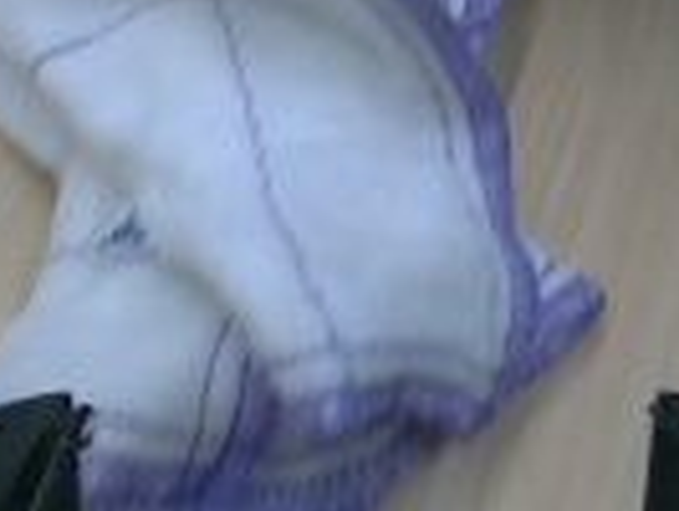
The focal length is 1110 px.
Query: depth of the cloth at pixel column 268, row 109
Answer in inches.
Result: 7.2 inches
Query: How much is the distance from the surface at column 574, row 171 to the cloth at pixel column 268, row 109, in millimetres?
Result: 80 millimetres
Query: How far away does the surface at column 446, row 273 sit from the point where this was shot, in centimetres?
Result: 16.8 centimetres
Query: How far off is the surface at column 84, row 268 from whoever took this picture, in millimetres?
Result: 177 millimetres
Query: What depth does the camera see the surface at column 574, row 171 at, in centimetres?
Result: 23.4 centimetres
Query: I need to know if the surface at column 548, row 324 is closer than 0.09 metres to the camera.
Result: no
